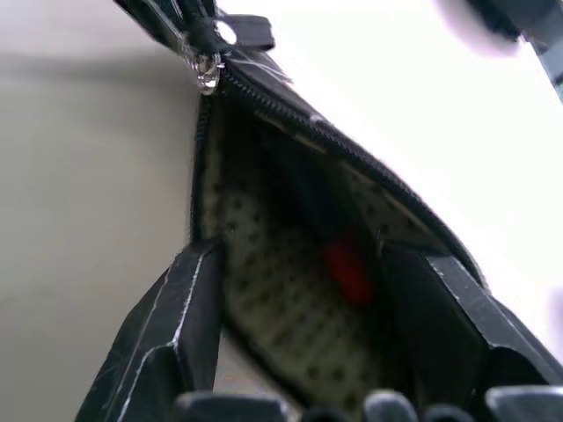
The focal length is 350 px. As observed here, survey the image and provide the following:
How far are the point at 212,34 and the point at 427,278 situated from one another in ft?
0.274

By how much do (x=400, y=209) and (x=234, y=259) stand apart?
6.1 cm

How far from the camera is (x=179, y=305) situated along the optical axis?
64mm

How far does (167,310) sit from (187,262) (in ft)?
0.045

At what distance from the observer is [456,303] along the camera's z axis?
2.50 inches

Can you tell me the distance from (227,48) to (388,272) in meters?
0.076

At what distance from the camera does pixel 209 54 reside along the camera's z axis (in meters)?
0.094

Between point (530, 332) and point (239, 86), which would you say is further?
point (239, 86)

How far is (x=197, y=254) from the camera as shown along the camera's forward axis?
78mm

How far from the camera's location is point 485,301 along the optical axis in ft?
0.207

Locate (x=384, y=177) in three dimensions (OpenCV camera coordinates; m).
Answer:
(0.027, -0.008, 0.085)

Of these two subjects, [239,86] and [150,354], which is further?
[239,86]

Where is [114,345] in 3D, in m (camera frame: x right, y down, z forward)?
(-0.028, 0.024, 0.060)

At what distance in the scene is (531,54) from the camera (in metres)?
0.511

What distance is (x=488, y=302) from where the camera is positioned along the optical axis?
0.063 m

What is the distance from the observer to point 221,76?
9.3 centimetres

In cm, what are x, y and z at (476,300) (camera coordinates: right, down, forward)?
(3.7, 1.7, 6.4)

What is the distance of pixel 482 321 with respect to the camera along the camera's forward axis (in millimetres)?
60

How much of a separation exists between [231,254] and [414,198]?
2.60 inches
